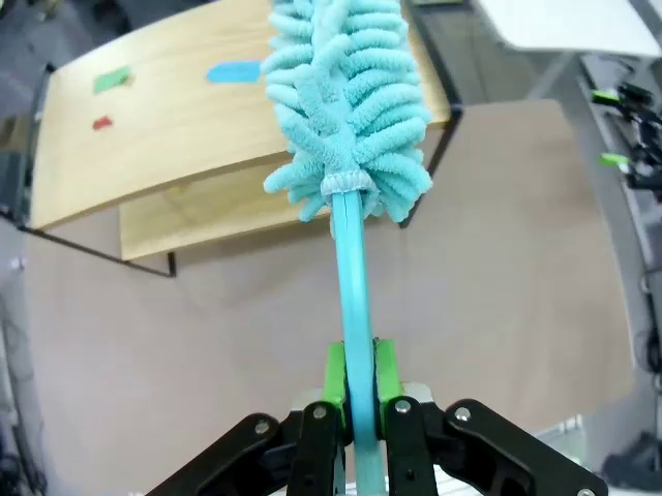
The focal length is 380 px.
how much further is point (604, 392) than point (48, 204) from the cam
By about 260 mm.
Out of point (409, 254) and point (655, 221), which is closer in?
Going with point (409, 254).
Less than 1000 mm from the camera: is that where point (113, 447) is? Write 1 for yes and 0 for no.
1
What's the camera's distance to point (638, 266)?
Roughly 1486 mm.
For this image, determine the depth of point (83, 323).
Roughly 599 mm from the viewpoint.
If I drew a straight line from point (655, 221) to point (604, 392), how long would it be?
Approximately 1644 mm.
